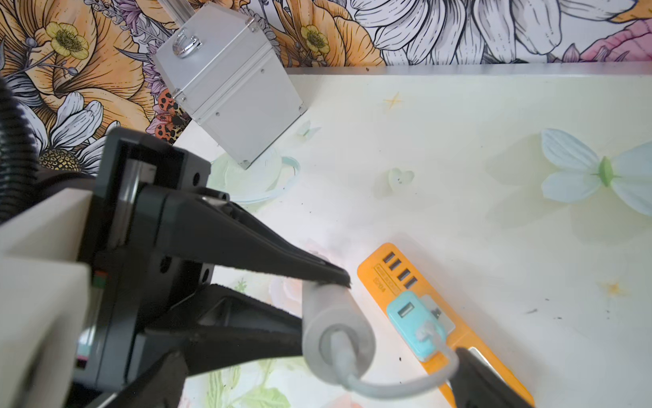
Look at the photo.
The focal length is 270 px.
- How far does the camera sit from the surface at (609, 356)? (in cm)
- Roughly 20.9 centimeters
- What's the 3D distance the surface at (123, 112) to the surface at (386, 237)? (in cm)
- Roughly 66.6 centimeters
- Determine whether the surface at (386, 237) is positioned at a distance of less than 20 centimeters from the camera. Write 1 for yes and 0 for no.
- 0
